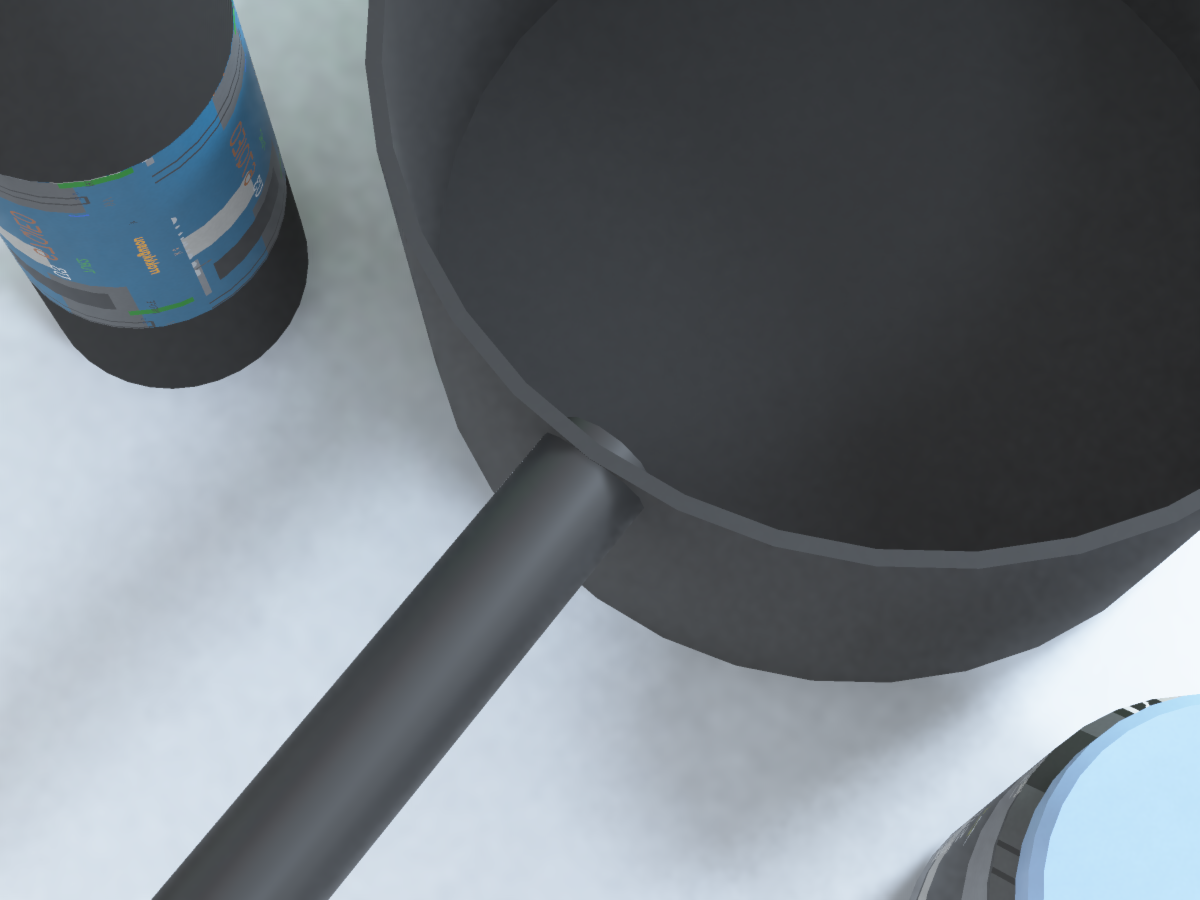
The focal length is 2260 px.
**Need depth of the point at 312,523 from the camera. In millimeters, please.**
501

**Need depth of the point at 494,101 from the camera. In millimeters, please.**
527

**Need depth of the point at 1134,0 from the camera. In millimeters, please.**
531

